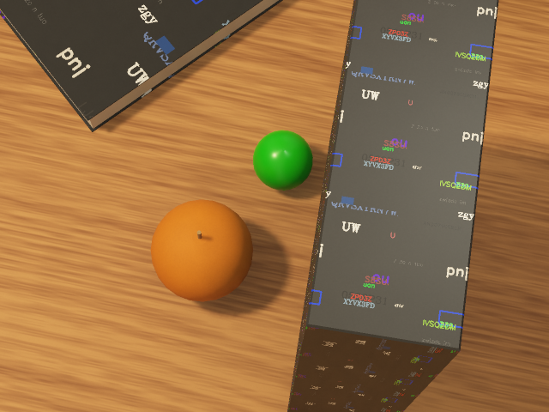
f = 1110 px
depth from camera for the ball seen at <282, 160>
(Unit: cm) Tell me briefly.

Measured from the camera, the ball seen at <282, 160> is 71.6 centimeters away.

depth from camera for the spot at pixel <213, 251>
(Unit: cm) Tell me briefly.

Measured from the camera, the spot at pixel <213, 251> is 67.7 centimeters away.

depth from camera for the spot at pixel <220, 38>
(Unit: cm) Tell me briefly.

Measured from the camera, the spot at pixel <220, 38> is 78.1 centimeters away.

